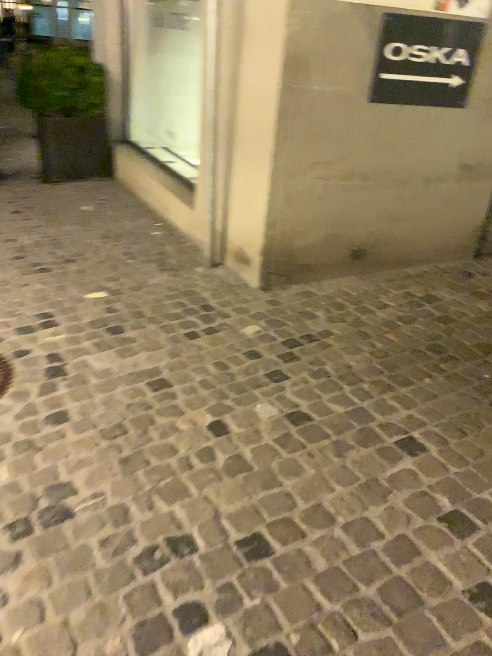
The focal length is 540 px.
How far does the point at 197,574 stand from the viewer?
139cm

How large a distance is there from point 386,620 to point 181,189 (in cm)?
371

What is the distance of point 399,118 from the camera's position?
2.85 m

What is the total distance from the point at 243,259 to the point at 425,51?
142 centimetres

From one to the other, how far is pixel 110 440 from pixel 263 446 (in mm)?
528

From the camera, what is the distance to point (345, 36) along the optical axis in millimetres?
2590

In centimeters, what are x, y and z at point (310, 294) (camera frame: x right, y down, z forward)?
(36, -15, 301)

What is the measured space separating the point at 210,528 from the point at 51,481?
53 centimetres

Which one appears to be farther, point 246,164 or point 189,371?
point 246,164

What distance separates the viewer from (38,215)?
4406mm

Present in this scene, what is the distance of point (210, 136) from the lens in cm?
330

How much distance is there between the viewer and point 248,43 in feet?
9.09

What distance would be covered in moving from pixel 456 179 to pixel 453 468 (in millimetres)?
1952

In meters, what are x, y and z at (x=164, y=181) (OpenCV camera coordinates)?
(-0.70, -1.20, 4.67)

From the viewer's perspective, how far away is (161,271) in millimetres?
3338

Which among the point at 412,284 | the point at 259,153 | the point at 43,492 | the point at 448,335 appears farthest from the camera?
the point at 412,284

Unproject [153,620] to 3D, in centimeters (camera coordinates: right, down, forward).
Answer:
(-21, 70, 126)

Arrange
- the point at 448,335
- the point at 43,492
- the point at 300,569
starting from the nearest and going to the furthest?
1. the point at 300,569
2. the point at 43,492
3. the point at 448,335

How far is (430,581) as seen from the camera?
1381mm

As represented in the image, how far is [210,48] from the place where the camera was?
3.16 meters

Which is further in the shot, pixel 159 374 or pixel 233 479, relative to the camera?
pixel 159 374

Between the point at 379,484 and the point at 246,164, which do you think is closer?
the point at 379,484

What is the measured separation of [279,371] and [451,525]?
930 millimetres
